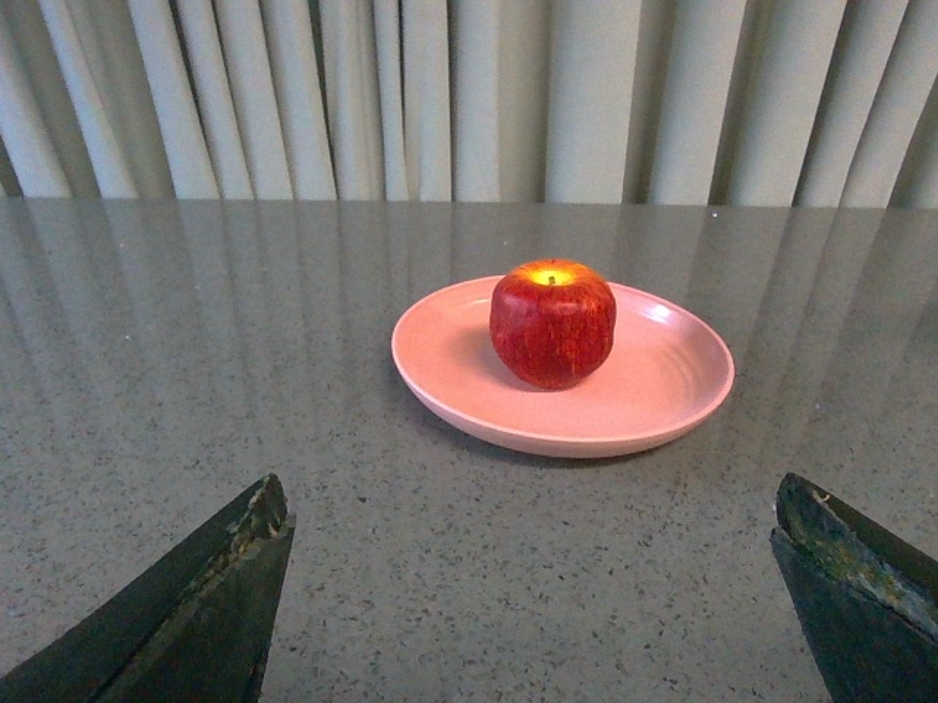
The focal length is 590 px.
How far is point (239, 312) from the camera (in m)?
0.44
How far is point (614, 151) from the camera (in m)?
0.70
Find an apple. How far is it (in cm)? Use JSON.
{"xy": [553, 324], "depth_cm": 30.3}
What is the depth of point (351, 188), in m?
0.71
